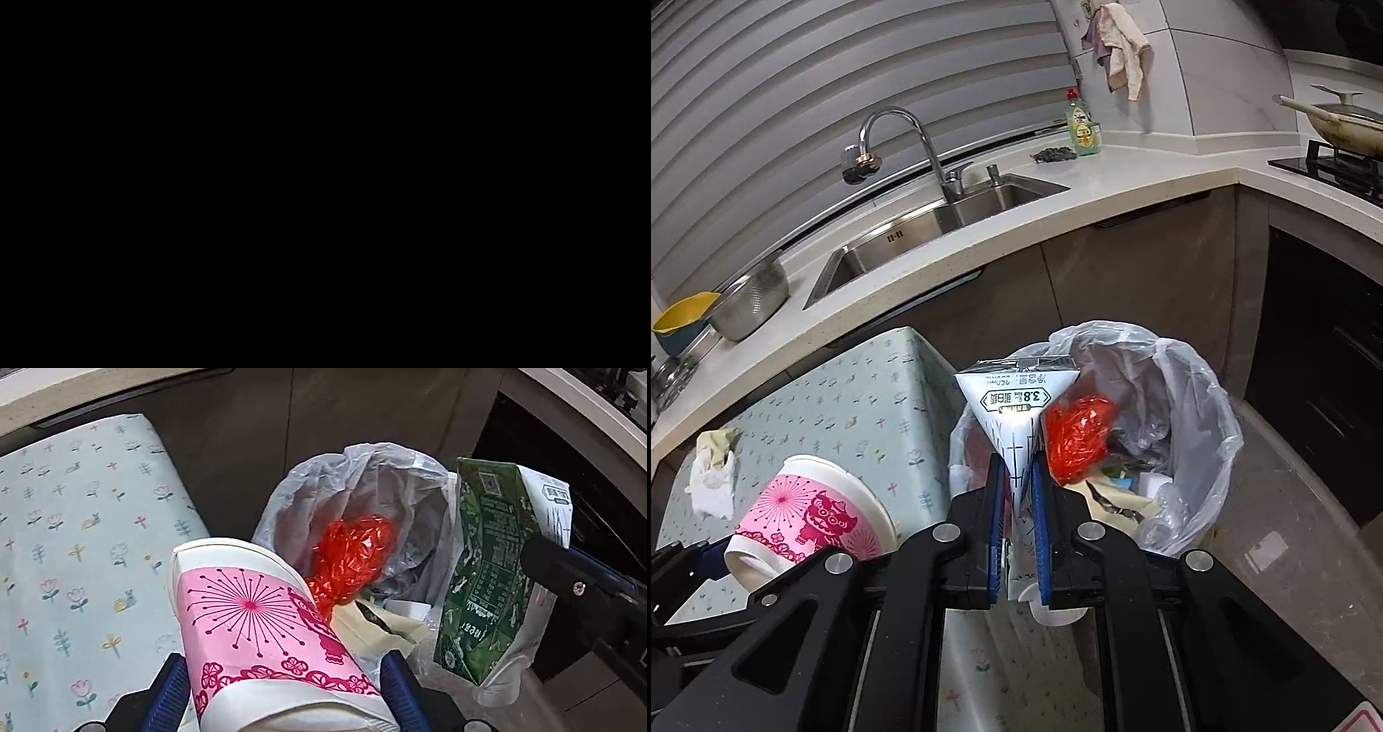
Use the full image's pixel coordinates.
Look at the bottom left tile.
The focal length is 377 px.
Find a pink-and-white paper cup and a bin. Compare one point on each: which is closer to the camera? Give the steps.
Pink-and-white paper cup: at (269, 651), depth ~ 9.7 cm
Bin: at (341, 479), depth ~ 36.3 cm
Comparison: 9.7 < 36.3
Closer: pink-and-white paper cup
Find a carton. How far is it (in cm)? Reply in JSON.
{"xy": [488, 577], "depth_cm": 16.4}
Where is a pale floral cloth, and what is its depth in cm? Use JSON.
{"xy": [7, 558], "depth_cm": 27.8}
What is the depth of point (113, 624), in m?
0.250
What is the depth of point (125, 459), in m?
0.366
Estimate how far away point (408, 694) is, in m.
0.086
